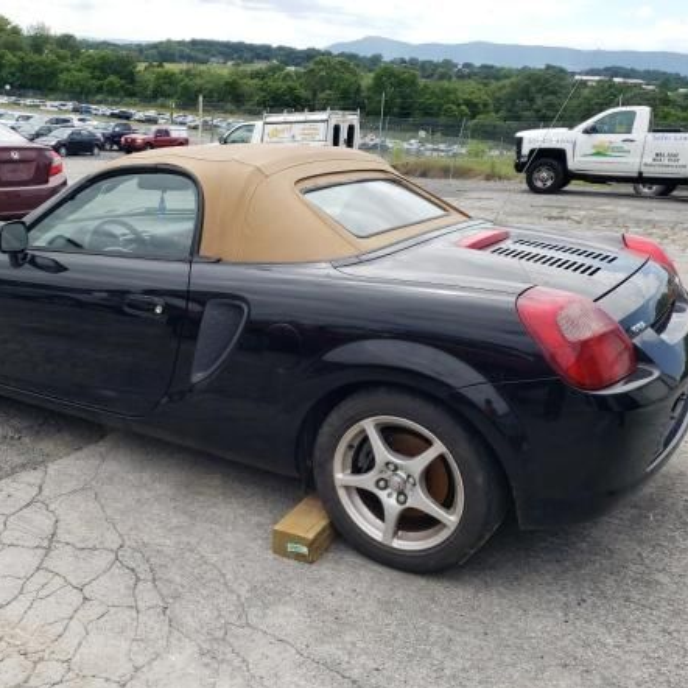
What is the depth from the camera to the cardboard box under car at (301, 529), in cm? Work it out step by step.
Edges: (308, 496), (307, 563)
Physical span across the line of sight ~ 25.8 cm
Span in the image = sqrt((308 - 307)**2 + (563 - 496)**2) = 67 px
Focal length ~ 800 px
Depth = focal length * physical span / span in the image = 800 * 25.8 / 67 = 308.1 cm
